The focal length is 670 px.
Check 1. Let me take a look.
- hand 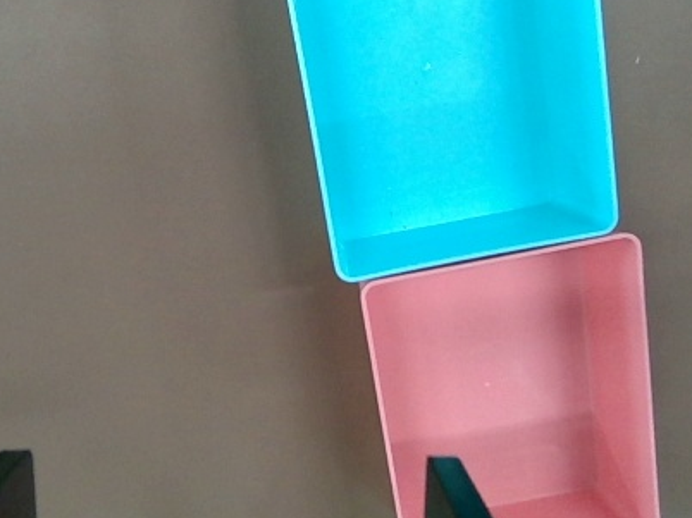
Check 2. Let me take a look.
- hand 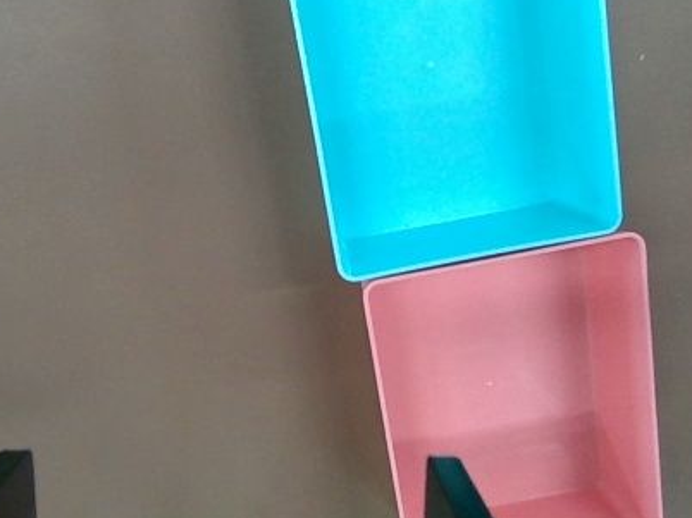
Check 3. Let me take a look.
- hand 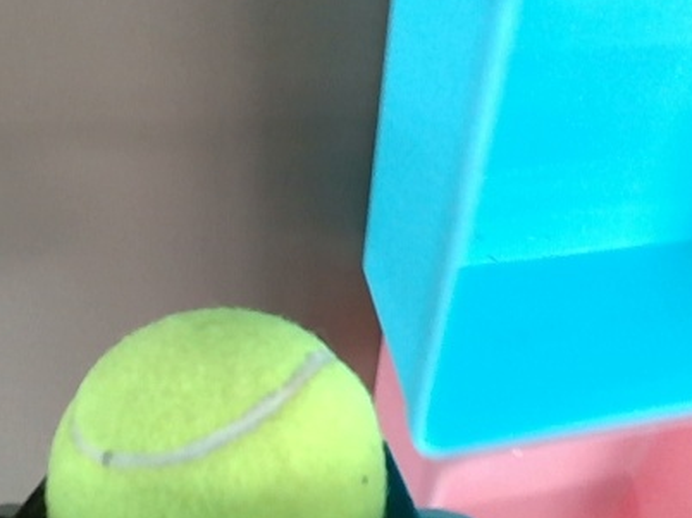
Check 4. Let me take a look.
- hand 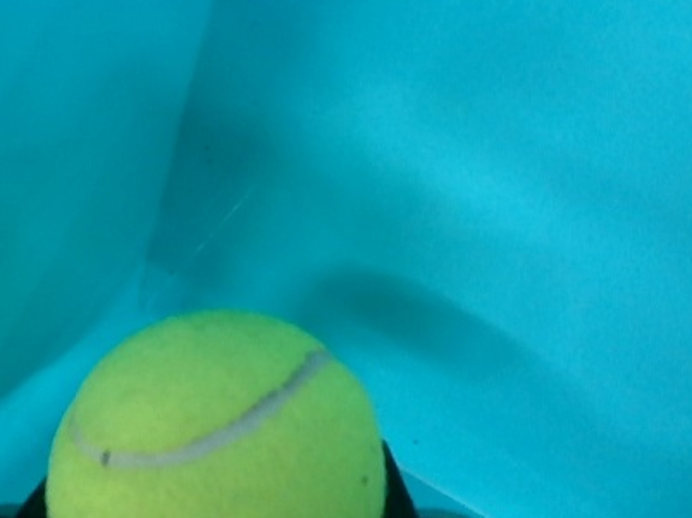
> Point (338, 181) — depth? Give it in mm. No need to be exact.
160 millimeters
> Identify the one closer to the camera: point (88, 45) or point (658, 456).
point (88, 45)
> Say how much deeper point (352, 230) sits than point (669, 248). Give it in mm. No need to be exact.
23 millimeters
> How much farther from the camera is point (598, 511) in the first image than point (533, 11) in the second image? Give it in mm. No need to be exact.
110 millimeters
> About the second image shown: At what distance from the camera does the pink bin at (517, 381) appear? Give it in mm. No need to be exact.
717 millimeters
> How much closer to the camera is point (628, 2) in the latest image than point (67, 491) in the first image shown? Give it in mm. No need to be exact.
571 millimeters
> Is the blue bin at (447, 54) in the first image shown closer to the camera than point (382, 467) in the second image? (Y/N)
Y
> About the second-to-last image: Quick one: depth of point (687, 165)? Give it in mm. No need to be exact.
338 millimeters
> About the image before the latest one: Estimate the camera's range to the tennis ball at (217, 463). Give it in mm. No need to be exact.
117 millimeters
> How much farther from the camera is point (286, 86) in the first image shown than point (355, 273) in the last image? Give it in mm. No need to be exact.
441 millimeters
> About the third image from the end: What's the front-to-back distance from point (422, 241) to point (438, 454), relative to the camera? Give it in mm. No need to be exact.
106 millimeters
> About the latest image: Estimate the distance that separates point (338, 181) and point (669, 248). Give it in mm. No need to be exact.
72 millimeters
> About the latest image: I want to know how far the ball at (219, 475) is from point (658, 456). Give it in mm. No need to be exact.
121 millimeters
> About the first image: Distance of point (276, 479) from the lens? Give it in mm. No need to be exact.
715 millimeters
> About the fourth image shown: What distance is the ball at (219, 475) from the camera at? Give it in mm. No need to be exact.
107 millimeters
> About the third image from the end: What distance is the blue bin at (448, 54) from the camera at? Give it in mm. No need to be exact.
624 millimeters
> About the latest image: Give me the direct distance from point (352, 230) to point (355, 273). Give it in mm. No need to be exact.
13 millimeters
